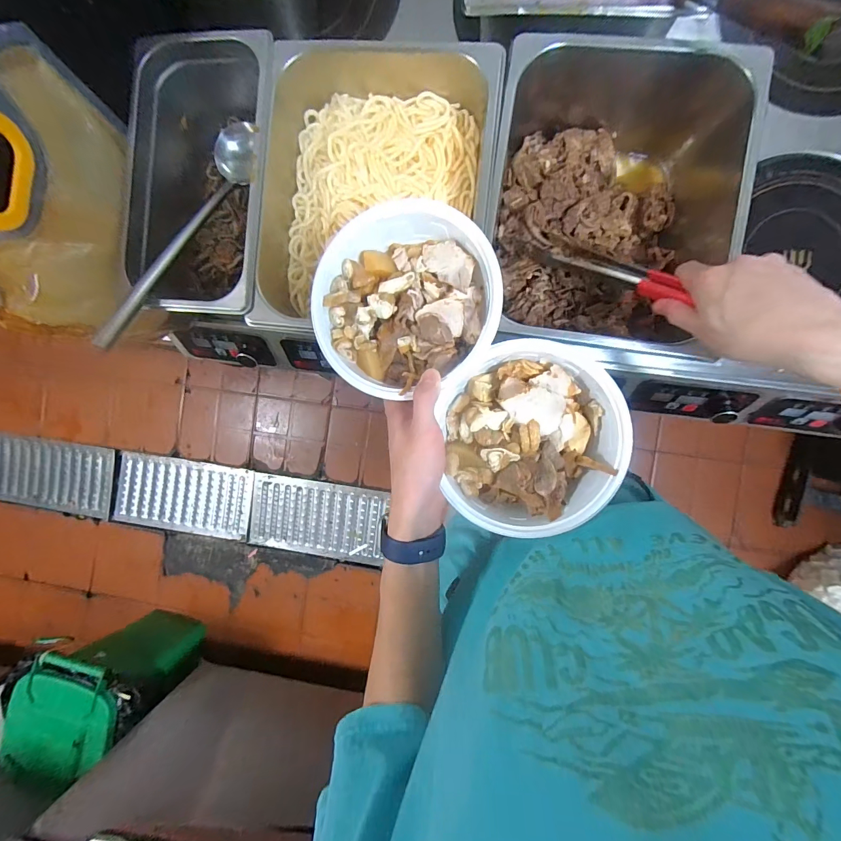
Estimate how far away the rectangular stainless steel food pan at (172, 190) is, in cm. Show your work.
Edge pixels: (207, 33), (181, 312)
Actual size ≈ 36.0 cm
Size in the image = √((207 − 181)² + (312 − 33)²) = 280 px
Focal length ≈ 380 px
Depth = focal length × actual size ÷ size in the image = 380 × 36.0 ÷ 280 = 48.9 cm
